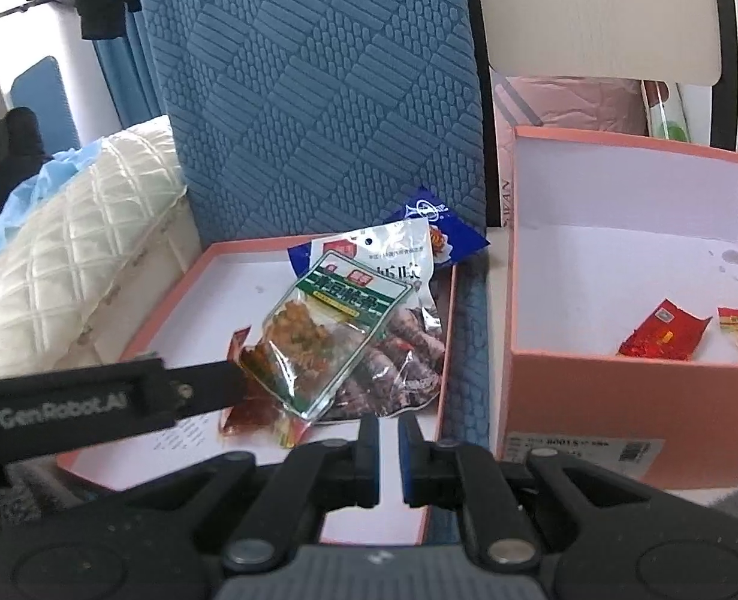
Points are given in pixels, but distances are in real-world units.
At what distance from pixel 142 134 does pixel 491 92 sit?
59.0cm

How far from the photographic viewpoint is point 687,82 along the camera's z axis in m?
0.375

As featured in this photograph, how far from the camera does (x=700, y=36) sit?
0.335 metres

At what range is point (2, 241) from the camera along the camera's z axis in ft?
1.538

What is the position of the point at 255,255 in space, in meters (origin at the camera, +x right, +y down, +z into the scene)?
(-0.145, -0.057, 0.548)

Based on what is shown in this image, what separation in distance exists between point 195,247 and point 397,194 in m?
0.260

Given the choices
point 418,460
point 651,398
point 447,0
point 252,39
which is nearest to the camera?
point 418,460

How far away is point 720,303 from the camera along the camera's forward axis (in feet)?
1.120

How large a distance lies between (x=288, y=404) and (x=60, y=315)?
9.12 inches

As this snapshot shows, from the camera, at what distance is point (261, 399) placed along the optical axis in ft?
1.138

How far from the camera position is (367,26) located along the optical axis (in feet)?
1.259

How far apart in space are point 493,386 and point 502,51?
1.144 ft

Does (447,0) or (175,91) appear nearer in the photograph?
(447,0)

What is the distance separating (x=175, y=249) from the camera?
487mm

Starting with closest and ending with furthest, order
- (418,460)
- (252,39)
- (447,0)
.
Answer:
(418,460) → (447,0) → (252,39)

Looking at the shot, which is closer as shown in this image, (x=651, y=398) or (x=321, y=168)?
(x=651, y=398)

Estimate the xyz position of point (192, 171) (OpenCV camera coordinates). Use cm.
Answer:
(-21.6, -15.8, 49.7)

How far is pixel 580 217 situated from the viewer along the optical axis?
0.463 metres

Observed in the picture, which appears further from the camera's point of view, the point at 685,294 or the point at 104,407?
the point at 685,294

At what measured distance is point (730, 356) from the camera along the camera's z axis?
295mm

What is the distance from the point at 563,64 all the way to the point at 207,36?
0.394m

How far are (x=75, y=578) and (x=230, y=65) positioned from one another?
0.497 meters

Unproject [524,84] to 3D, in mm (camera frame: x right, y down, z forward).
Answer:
(367, -518, 923)
